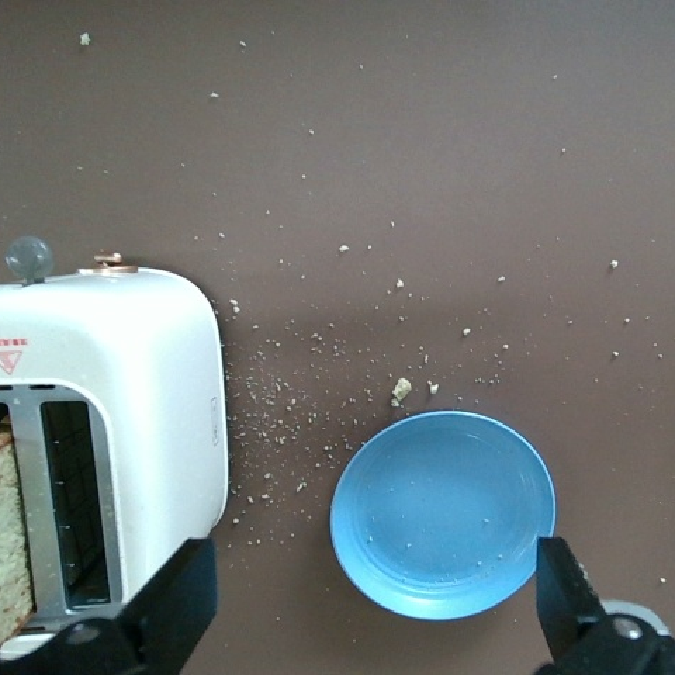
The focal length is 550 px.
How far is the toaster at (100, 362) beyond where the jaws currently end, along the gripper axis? 12.7 cm
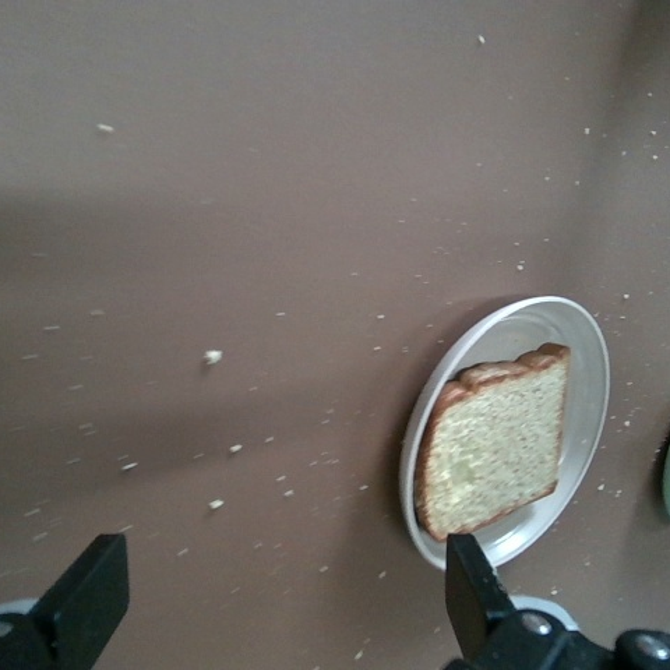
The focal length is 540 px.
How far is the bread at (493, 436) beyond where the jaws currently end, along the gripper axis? 18.2 cm
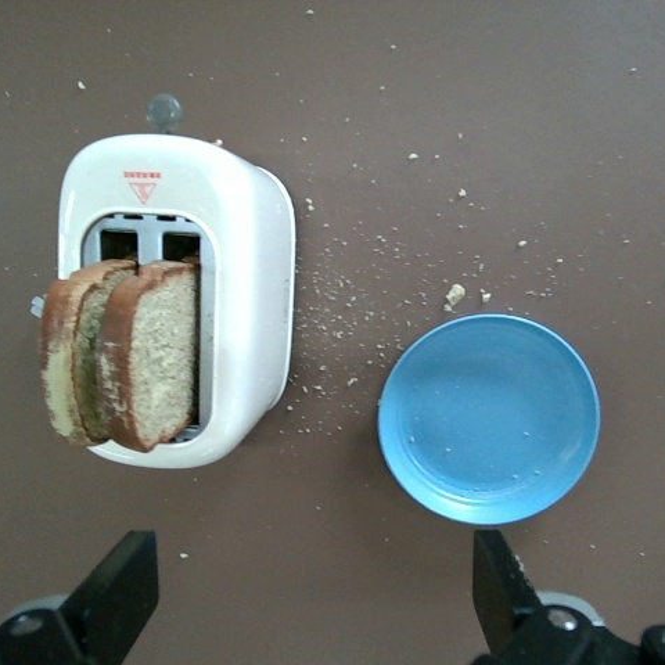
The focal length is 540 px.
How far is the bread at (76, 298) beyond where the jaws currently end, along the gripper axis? 12.4 cm
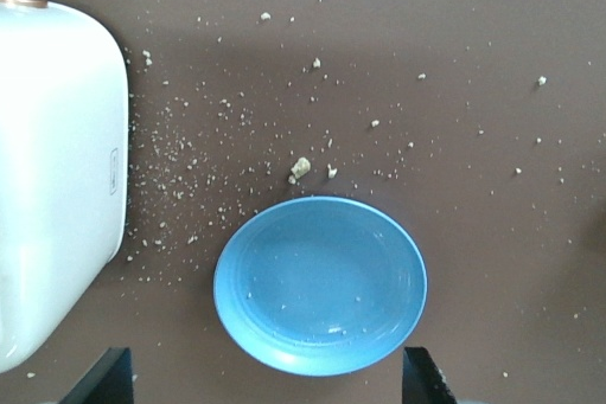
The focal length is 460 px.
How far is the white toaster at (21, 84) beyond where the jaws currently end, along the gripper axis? 8.2 cm
